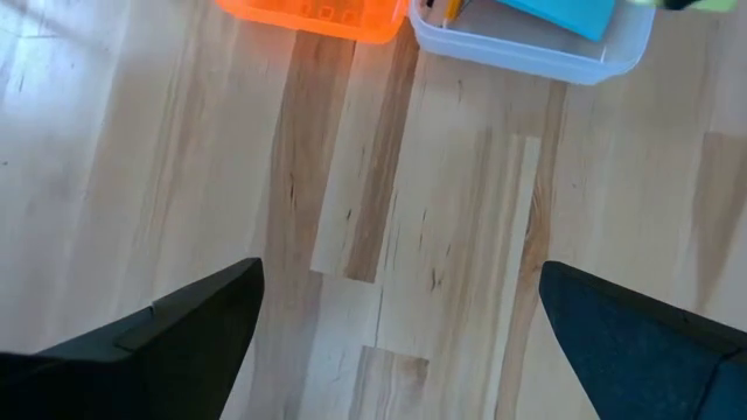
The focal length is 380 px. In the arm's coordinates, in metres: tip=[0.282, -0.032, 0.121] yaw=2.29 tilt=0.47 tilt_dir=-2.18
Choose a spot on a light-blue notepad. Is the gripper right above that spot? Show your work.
Light-blue notepad: at (581, 16)
Spot straight below the gripper: (418, 266)
Offset right in the image ~ 0.103 m
Offset up in the image ~ 0.153 m
Image right, in the arm's axes = (cos(yaw), sin(yaw)) = (cos(2.29), sin(2.29)) = (-0.659, 0.752)
Image up, in the arm's axes = (-sin(yaw), cos(yaw)) = (-0.752, -0.659)
Move = offset right * image right + offset up * image up = 0.103 * (-0.659, 0.752) + 0.153 * (-0.752, -0.659) = (-0.183, -0.023) m
Goal = tip + move = (0.282, -0.032) + (-0.183, -0.023) = (0.099, -0.055) m
Distance to move = sqrt((-0.183)**2 + (-0.023)**2) = 0.184 m
Lined up (within 0.02 m)? 0.184 >= 0.02, so no
